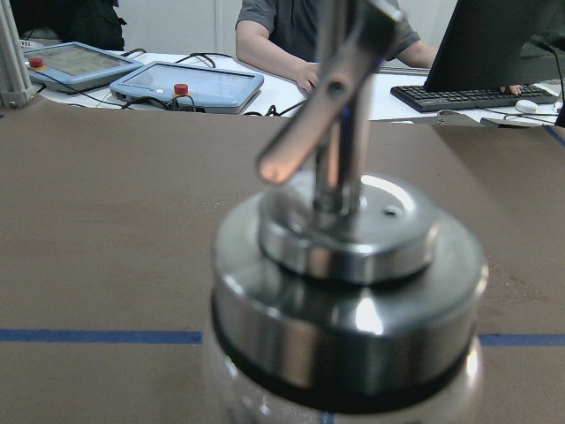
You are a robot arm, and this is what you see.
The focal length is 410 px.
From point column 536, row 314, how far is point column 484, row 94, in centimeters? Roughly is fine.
84 centimeters.
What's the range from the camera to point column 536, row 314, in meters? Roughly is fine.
0.32 meters.
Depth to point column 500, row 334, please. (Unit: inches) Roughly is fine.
12 inches.
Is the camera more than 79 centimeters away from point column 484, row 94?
Yes.
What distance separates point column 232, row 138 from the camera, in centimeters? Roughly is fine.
54 centimeters.
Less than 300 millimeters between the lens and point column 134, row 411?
Yes.
